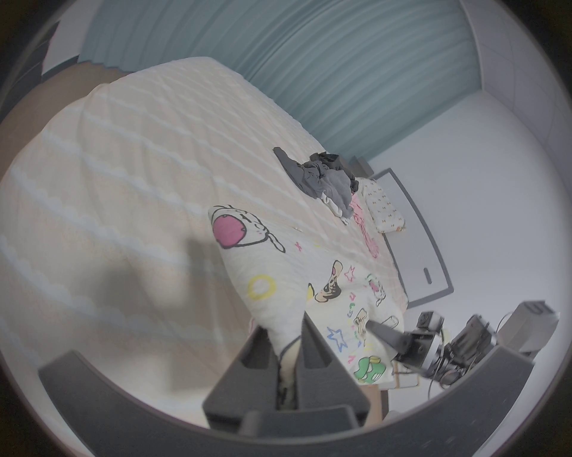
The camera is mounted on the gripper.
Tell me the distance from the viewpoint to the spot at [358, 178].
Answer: About 149.5 cm.
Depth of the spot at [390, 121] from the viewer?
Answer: 131.7 cm or so.
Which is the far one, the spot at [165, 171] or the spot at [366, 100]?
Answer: The spot at [366, 100] is the farther one.
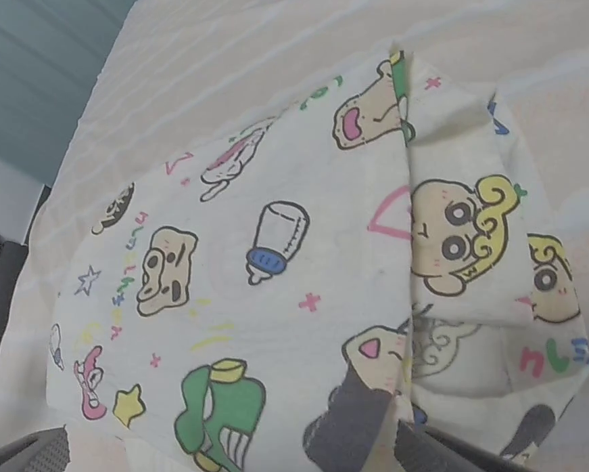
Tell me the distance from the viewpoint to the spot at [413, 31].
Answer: About 22.0 cm.
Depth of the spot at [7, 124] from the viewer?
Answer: 146.4 cm or so.
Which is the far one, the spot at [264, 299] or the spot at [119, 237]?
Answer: The spot at [119, 237] is the farther one.
